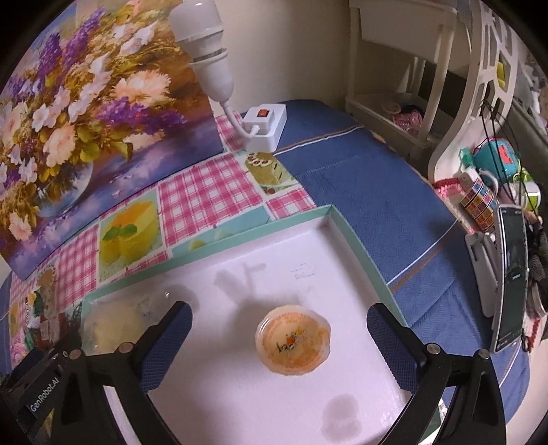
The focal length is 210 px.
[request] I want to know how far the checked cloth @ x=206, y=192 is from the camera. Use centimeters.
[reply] About 25.9 centimeters.
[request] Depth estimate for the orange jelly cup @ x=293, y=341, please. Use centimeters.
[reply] About 12.7 centimeters.
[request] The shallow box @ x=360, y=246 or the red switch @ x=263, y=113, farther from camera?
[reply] The red switch.
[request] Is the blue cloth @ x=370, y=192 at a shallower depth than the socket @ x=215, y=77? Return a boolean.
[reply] False
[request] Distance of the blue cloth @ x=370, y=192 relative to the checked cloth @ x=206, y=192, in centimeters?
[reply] About 21.1 centimeters.
